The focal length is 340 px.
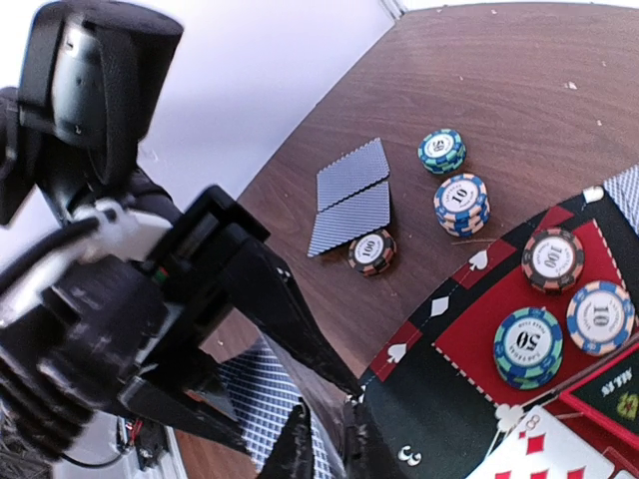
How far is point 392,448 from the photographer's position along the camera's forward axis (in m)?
0.180

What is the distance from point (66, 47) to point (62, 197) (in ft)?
0.231

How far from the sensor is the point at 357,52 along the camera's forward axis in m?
0.537

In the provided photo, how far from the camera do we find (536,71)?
0.260 metres

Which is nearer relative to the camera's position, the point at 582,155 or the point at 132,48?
the point at 132,48

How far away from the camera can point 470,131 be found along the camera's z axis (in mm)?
279

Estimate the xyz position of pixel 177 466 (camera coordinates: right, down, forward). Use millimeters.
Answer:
(-158, 247, 282)

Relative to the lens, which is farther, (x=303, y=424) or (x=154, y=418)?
(x=154, y=418)

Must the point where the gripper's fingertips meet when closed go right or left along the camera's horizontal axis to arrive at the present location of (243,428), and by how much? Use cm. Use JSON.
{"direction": "left", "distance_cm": 3.6}

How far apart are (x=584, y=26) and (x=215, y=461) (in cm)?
58.7

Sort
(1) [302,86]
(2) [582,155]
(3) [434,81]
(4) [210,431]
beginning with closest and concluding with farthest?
(4) [210,431] → (2) [582,155] → (3) [434,81] → (1) [302,86]

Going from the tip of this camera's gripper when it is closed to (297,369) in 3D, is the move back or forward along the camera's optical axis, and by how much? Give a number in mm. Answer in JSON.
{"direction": "forward", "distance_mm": 28}

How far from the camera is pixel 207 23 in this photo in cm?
41.5

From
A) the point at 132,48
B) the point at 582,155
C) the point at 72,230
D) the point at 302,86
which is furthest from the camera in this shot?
the point at 302,86

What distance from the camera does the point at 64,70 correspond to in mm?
96

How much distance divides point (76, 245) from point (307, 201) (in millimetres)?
322

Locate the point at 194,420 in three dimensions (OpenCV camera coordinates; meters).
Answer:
(-0.053, 0.075, 0.117)

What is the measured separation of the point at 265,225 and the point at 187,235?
0.289 meters

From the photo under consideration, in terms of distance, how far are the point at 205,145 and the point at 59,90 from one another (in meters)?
0.384

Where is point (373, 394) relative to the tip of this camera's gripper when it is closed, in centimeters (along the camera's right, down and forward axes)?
(3.2, 5.2, 11.8)

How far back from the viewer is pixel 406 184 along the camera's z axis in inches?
11.70

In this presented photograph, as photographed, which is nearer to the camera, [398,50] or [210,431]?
[210,431]

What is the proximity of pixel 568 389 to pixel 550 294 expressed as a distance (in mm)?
58

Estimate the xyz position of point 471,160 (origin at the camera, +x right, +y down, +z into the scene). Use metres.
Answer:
(0.124, -0.064, 0.263)

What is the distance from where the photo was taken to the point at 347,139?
0.395 metres

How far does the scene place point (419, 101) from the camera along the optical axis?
0.349 meters

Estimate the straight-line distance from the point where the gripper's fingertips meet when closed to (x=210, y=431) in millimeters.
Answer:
62
